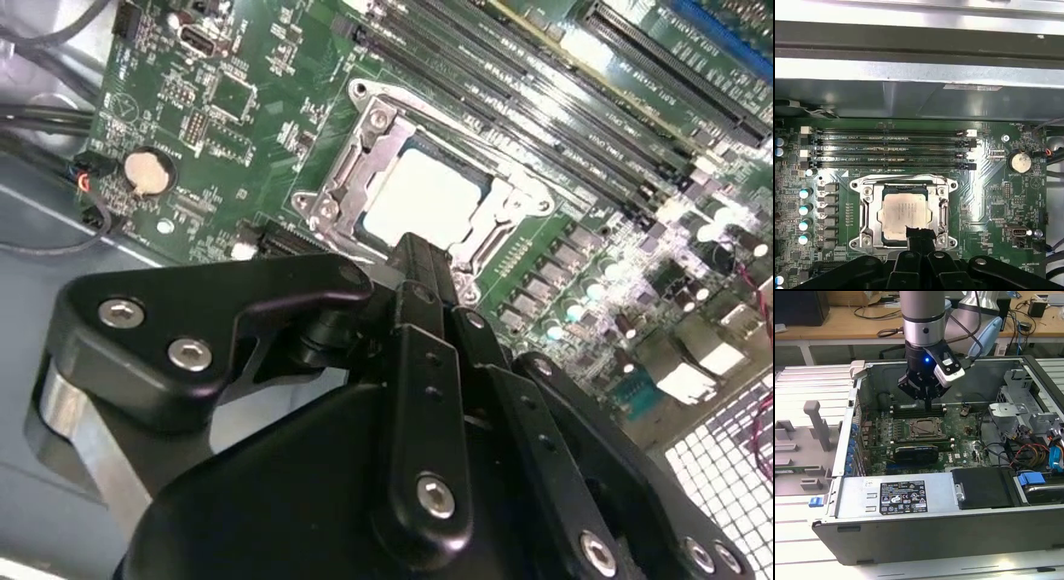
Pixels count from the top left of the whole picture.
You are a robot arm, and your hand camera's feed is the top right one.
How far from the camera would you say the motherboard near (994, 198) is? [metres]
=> 0.241 m
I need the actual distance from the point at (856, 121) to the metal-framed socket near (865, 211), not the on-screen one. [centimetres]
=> 8.5 cm
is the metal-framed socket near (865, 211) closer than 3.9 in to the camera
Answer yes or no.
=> No
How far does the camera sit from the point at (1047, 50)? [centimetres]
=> 8.7 cm
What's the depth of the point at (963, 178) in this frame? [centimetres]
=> 23.8 cm
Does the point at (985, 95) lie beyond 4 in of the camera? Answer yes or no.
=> Yes
